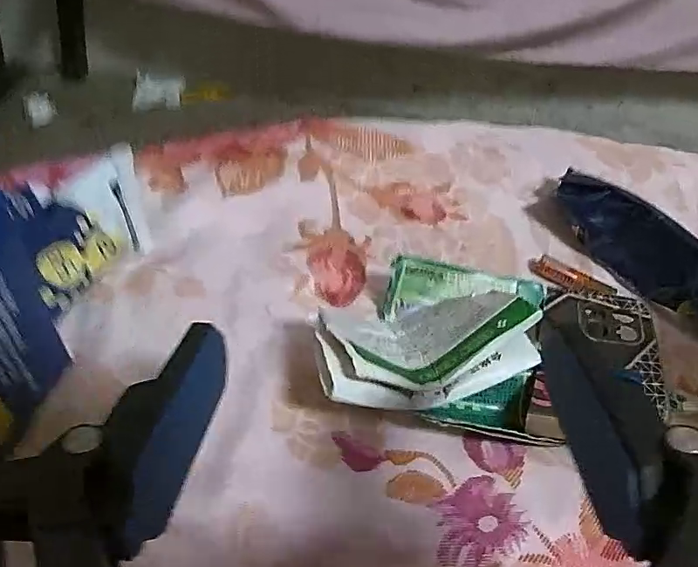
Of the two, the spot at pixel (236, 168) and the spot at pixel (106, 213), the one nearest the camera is the spot at pixel (106, 213).
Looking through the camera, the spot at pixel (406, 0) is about 34.6 inches away.
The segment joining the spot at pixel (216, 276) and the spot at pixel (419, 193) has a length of 4.2 inches.
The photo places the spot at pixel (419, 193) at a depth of 9.8 inches.
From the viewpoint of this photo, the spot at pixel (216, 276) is 7.7 inches away.
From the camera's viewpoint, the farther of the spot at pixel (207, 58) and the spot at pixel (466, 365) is the spot at pixel (207, 58).
